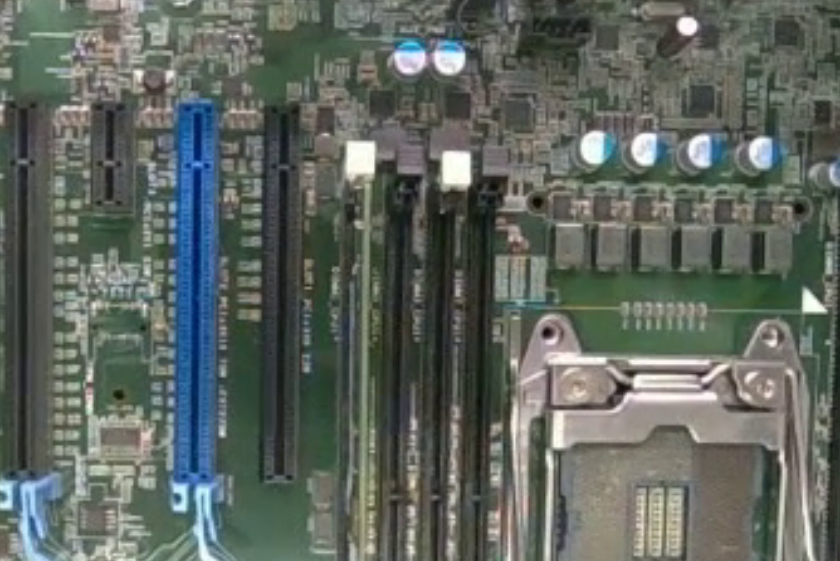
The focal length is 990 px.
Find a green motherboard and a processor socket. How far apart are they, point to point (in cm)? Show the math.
Green motherboard: at (64, 33), depth ≈ 24.0 cm
Processor socket: at (662, 544), depth ≈ 24.8 cm
Offset across the image ≈ 19.4 cm
Depth offset = 24.8 - 24.0 = 0.8 cm
Total distance = √(offset across the image² + depth offset²) = √(19.4² + 0.8²) = 19.4 cm
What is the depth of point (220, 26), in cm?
24.1
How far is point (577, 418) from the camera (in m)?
0.240
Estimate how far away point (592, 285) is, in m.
0.247
